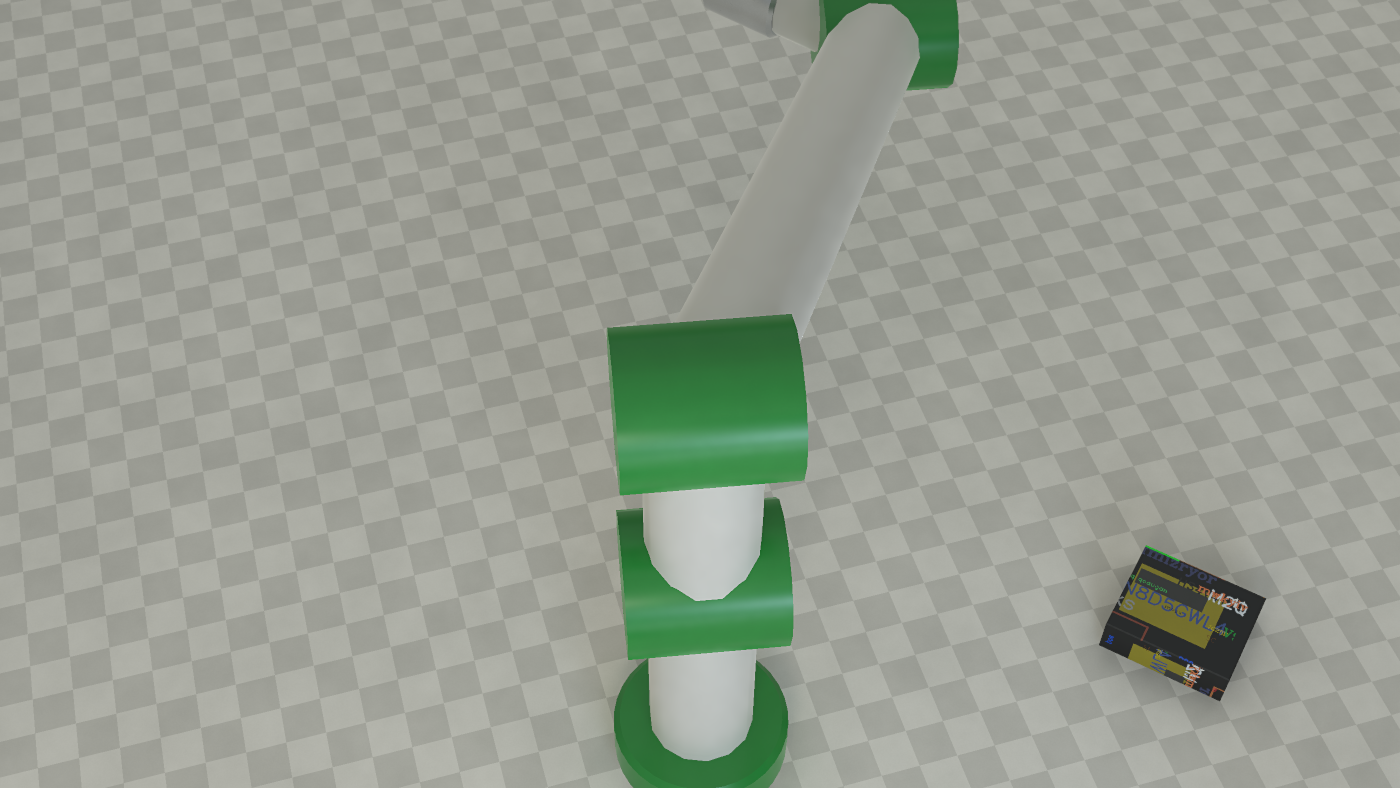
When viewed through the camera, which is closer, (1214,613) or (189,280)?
(1214,613)

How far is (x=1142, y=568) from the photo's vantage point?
48.43 inches

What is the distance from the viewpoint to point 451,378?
136.5 cm

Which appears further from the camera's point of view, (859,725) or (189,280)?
(189,280)

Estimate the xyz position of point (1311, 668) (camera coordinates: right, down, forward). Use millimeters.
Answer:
(405, 182, 1215)

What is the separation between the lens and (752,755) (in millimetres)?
1135

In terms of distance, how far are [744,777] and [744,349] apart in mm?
358

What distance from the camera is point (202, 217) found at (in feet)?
4.810

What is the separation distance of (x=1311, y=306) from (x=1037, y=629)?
37.9cm

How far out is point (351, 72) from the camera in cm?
157.4

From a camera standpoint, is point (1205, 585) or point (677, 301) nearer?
point (1205, 585)

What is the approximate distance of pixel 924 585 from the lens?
1.254 m

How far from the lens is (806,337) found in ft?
4.566

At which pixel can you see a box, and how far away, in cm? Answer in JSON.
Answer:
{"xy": [1182, 622], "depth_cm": 120.4}

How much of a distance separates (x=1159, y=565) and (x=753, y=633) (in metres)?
0.362

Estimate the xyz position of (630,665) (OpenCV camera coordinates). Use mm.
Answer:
(-46, 179, 1214)

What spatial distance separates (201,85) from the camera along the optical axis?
61.53 inches

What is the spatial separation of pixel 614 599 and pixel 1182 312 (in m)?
0.501
